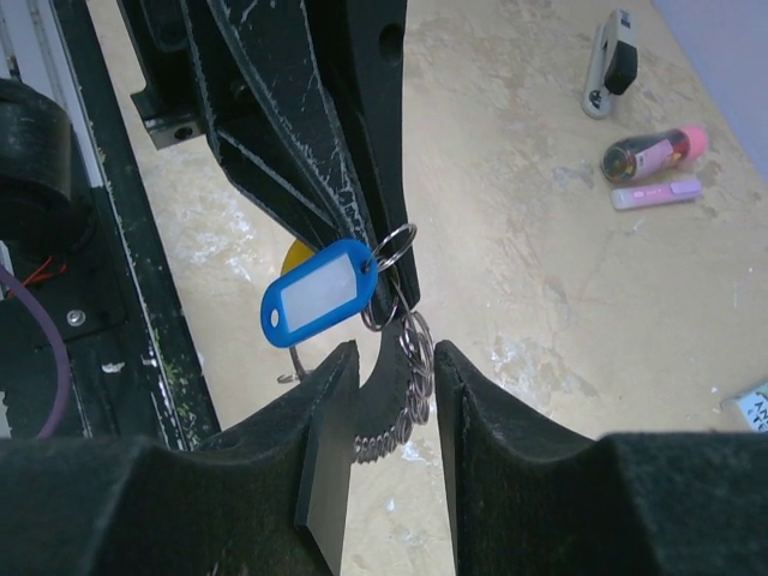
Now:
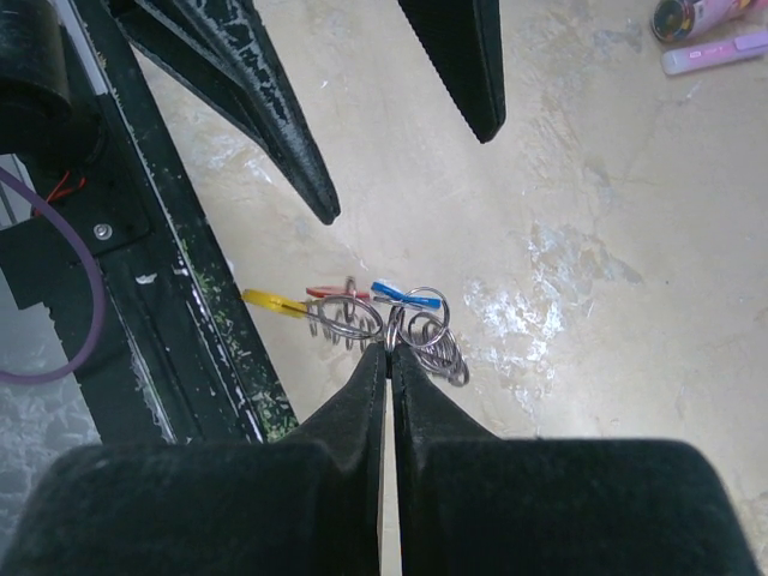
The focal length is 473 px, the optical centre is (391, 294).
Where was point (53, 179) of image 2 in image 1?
[34, 263]
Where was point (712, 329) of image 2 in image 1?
hidden
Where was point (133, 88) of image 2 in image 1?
[128, 183]
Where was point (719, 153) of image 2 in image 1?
[663, 279]
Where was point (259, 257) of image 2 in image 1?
[231, 352]
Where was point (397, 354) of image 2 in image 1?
on the gripper
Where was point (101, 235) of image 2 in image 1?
[73, 321]
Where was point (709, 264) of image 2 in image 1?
[658, 382]
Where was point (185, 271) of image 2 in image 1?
[154, 362]
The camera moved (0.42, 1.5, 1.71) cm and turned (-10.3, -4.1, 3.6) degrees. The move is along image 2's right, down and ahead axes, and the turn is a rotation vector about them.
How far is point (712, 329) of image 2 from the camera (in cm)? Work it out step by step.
Same point in image 1: hidden, so can't triangulate
Depth by eye ≈ 44.5 cm
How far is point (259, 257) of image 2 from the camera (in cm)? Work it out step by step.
Same point in image 1: (231, 352)
Lens distortion: small
With the camera's turn undone = (231, 352) rotated by (10.3, 4.1, -3.6) degrees = (270, 275)
Parallax in y = 275 - 257 = 18 px
Pixels from centre = 275 - 294 = -19 px
Depth = (focal length × move down - pixels from centre × move ahead) / parallax = (473 × 1.5 - (-19) × 1.71) / 18 = (709.5 - (-32.49)) / 18 = 741.99 / 18 = 41.2 cm
